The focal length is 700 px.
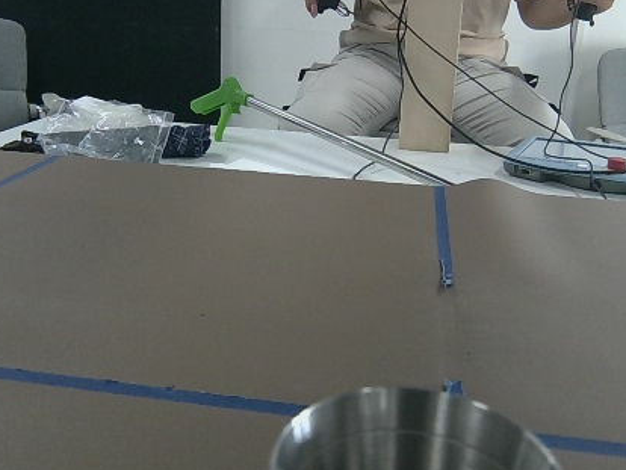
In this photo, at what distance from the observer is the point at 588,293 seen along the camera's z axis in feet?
1.529

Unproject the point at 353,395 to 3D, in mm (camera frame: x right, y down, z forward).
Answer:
(8, 31, 137)

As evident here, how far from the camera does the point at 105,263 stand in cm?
48.4

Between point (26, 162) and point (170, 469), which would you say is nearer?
point (170, 469)

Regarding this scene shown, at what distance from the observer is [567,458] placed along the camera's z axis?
1.005ft

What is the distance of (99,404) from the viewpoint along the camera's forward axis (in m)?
0.331

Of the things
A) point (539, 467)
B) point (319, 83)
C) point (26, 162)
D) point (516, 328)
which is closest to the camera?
point (539, 467)

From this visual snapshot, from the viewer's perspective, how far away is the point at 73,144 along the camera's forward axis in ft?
3.227

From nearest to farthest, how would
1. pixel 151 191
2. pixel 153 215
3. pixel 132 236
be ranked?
pixel 132 236 → pixel 153 215 → pixel 151 191

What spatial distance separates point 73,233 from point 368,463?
1.447ft

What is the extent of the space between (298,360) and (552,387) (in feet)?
0.425

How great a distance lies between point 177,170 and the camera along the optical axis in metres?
0.715

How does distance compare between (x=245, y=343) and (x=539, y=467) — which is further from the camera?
(x=245, y=343)

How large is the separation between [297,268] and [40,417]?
210 millimetres

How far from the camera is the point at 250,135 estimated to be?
135.6cm

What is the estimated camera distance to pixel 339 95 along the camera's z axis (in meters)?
1.514

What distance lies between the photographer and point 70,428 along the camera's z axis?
12.35 inches

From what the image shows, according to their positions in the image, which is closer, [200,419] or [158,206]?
[200,419]

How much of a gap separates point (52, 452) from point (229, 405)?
0.078 meters

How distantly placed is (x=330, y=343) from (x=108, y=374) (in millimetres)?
118

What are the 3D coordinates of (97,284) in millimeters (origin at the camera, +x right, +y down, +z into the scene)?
(-137, 32, 453)

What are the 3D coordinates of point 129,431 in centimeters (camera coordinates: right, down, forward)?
(-8.0, 8.5, 31.3)

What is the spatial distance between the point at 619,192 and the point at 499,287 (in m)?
0.690
